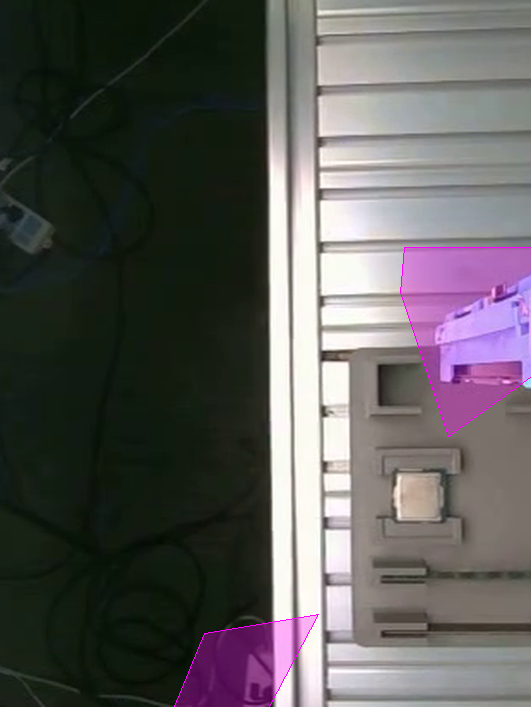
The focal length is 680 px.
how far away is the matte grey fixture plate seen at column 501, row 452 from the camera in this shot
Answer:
0.45 meters
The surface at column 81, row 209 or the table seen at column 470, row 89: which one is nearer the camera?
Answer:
the table seen at column 470, row 89
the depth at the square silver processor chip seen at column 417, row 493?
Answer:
0.45 meters
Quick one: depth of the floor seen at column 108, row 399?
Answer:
1.34 meters
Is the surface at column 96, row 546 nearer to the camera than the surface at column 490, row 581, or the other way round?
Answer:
the surface at column 490, row 581
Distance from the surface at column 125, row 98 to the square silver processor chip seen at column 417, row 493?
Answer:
1.18 meters
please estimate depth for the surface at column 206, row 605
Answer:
1.29 meters
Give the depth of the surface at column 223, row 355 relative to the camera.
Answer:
1.32 meters
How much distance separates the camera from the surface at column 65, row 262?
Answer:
1.37 meters
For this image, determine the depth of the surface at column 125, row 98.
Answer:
1.39 meters
